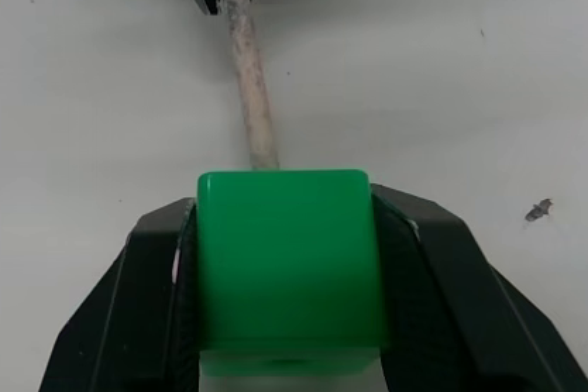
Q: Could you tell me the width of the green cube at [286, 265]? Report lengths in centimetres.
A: 2.6 cm
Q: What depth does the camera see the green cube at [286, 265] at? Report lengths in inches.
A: 3.1 in
